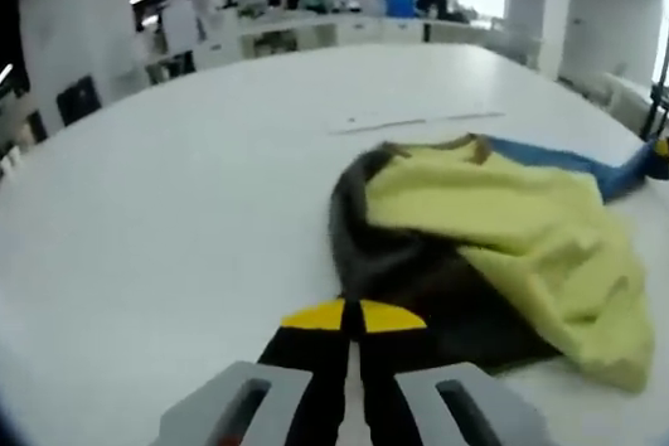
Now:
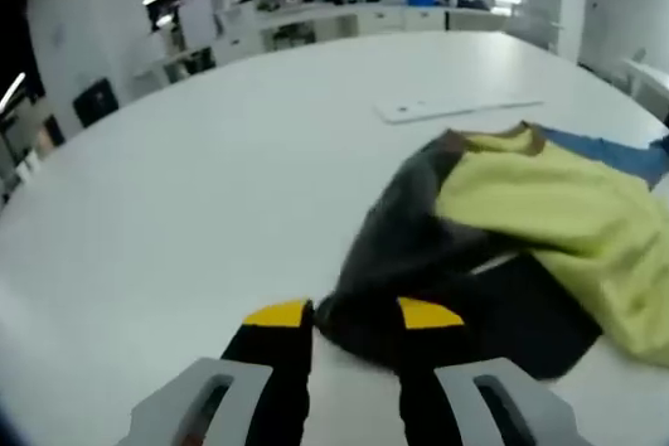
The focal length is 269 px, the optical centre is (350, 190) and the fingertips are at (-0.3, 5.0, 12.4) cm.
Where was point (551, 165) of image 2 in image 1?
[492, 175]
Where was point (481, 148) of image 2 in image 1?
[419, 158]
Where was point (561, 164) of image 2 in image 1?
[503, 174]
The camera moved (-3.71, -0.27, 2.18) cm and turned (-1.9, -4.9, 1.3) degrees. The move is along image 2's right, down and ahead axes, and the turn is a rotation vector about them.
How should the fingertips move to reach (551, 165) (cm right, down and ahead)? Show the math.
In image 1: (492, 175)
Lens distortion: too large to triangulate
Depth by eye ≈ 21.6 cm
Right of the camera ≈ 20.4 cm
Down from the camera ≈ -2.5 cm
From the fingertips = (right, down, depth) - fingertips = (20.4, -2.5, 21.6) - (-0.3, 5.0, 12.4) = (20.7, -7.5, 9.2) cm
Between the fingers? no
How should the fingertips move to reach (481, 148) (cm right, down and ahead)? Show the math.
In image 1: (419, 158)
Lens distortion: too large to triangulate
Depth by eye ≈ 25.3 cm
Right of the camera ≈ 13.6 cm
Down from the camera ≈ -4.4 cm
From the fingertips = (right, down, depth) - fingertips = (13.6, -4.4, 25.3) - (-0.3, 5.0, 12.4) = (13.9, -9.4, 12.9) cm
Between the fingers? no
